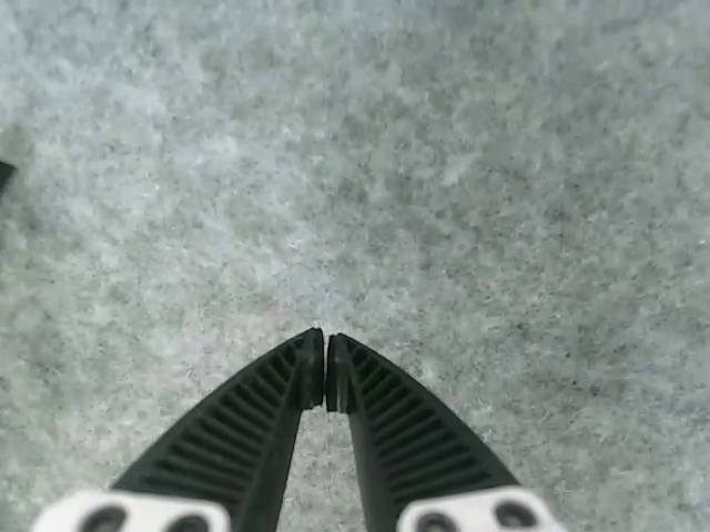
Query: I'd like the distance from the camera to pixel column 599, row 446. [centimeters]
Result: 15.8cm from the camera.
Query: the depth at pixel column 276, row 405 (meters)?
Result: Approximately 0.102m.
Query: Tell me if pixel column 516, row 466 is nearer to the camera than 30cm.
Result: Yep.
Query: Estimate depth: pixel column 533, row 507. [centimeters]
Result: I'd estimate 7.4cm.
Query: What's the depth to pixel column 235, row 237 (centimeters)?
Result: 14.7cm.
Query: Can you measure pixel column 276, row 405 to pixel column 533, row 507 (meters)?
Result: Looks like 0.050m.
